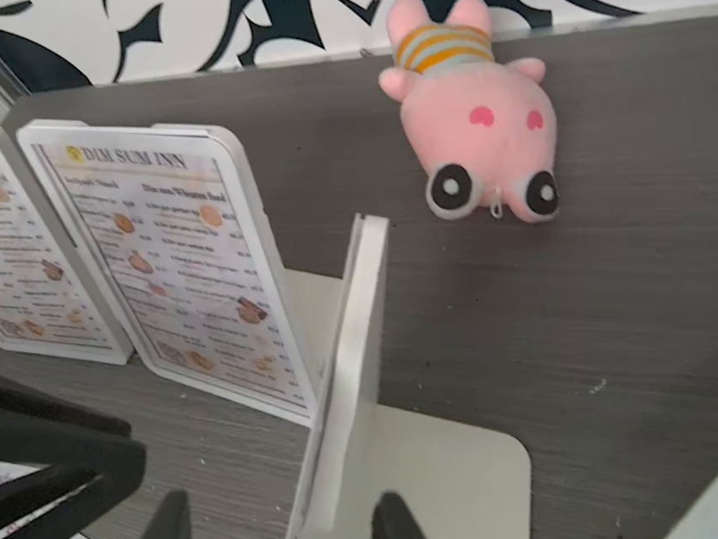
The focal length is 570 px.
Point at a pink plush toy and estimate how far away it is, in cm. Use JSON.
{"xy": [479, 119], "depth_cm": 38.7}
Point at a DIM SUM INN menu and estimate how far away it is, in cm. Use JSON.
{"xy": [157, 190], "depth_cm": 31.2}
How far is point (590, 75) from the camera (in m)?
0.477
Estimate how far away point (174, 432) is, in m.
0.424
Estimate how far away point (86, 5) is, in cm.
73.2
